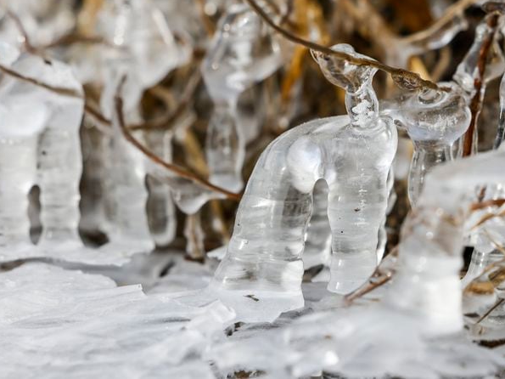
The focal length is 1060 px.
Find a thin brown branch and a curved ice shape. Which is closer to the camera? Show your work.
Thin brown branch: at (158, 159), depth ≈ 51.1 cm
Curved ice shape: at (292, 195), depth ≈ 42.4 cm
Compare the depths: 42.4 < 51.1
Answer: curved ice shape
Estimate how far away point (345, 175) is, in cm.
41.7
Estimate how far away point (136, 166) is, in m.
0.54
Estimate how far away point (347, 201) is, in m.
0.42
